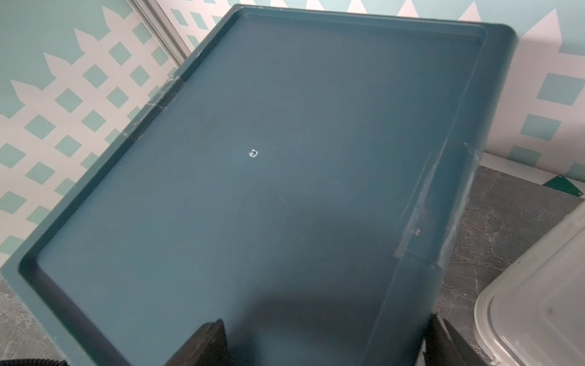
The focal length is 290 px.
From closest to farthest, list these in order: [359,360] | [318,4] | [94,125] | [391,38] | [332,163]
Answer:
[359,360] < [332,163] < [391,38] < [318,4] < [94,125]

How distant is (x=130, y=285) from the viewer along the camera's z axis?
131mm

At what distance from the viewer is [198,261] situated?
0.414 ft

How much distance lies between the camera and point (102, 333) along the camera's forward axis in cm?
12.3

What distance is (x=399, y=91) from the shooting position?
0.132 m

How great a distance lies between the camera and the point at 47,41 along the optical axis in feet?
1.649

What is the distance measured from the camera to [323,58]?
162mm

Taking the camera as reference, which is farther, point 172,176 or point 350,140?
point 172,176

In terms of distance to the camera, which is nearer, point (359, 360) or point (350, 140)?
point (359, 360)

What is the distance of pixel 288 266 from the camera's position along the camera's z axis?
111 millimetres

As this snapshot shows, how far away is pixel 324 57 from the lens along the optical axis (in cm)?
16.2

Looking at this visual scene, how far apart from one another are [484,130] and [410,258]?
0.195 feet

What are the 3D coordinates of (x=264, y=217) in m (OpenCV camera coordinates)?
(-0.011, 0.014, 0.125)

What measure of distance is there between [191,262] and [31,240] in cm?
9.7

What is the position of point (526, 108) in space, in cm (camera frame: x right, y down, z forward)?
(24.8, -7.3, 27.9)

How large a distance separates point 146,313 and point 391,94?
13.8 cm

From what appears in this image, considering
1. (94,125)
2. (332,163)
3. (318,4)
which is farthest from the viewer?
(94,125)

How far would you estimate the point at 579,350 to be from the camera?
130mm

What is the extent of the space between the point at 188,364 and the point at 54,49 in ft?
2.031

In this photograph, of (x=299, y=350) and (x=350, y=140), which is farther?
(x=350, y=140)

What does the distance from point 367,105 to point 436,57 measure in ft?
0.137

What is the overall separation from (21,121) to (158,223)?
537 mm

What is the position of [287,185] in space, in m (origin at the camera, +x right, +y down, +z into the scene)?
(-0.001, 0.001, 0.130)
